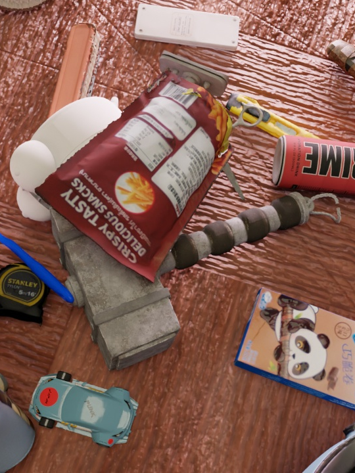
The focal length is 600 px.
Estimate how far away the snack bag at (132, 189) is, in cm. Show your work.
Edge pixels: (208, 91), (90, 239)
True span across the line of sight ≈ 18.9 cm
Span in the image = √((208 - 90)² + (239 - 91)²) = 189 px
Depth = focal length × true span / span in the image = 600 × 18.9 / 189 = 60.0 cm
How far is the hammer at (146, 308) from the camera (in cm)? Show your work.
Edge pixels: (52, 233), (340, 213)
True span across the line of sight ≈ 32.0 cm
Span in the image = √((340 - 52)² + (233 - 213)²) = 289 px
Depth = focal length × true span / span in the image = 600 × 32.0 / 289 = 66.4 cm
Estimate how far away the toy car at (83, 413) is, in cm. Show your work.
Edge pixels: (32, 393), (132, 424)
True span across the line of sight ≈ 10.6 cm
Span in the image = √((132 - 32)² + (424 - 393)²) = 105 px
Depth = focal length × true span / span in the image = 600 × 10.6 / 105 = 60.6 cm
